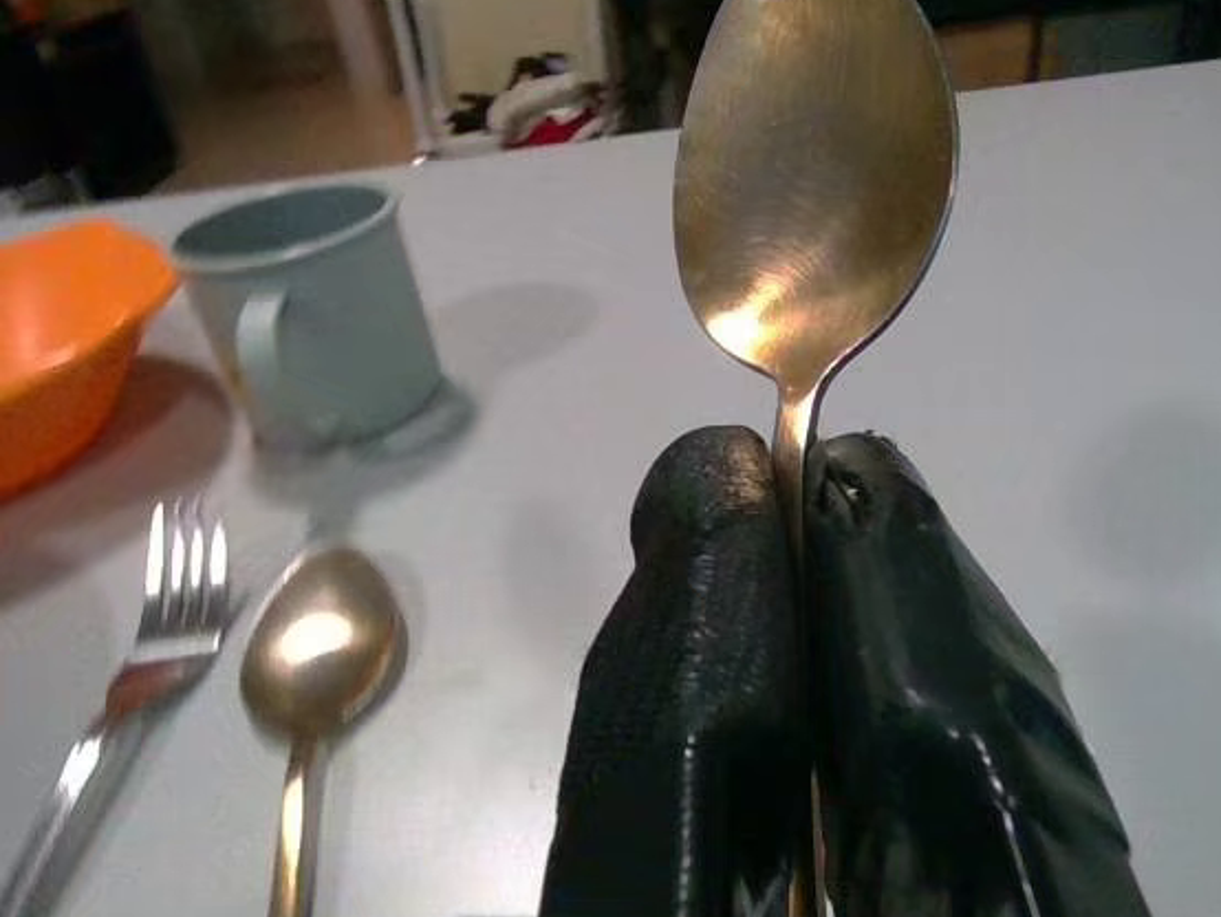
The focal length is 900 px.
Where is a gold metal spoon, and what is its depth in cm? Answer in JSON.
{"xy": [814, 166], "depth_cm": 11.4}
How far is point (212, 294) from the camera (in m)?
0.291
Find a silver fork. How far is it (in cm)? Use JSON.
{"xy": [146, 629], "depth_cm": 25.1}
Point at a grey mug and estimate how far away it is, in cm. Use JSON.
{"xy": [309, 307], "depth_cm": 30.0}
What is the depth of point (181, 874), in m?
0.194
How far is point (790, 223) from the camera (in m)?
0.116
